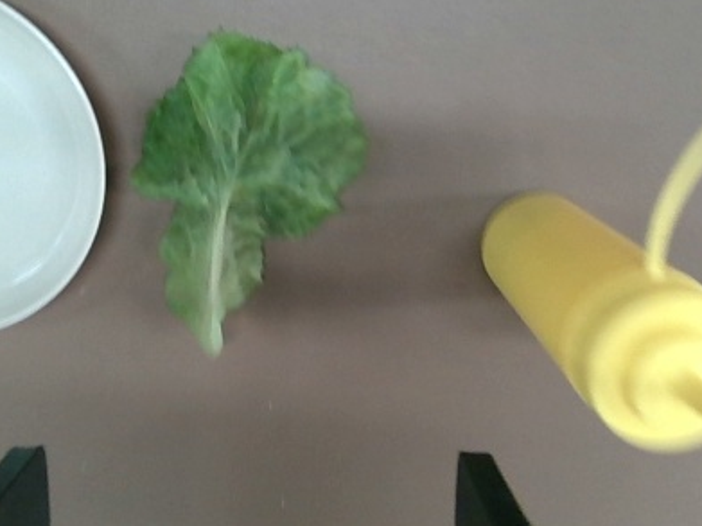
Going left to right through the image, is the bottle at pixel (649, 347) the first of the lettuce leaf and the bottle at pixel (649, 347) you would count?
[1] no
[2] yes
1
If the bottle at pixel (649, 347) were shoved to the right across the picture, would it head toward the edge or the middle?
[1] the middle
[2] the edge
2
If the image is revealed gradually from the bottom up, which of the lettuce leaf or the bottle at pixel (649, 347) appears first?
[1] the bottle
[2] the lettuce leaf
1
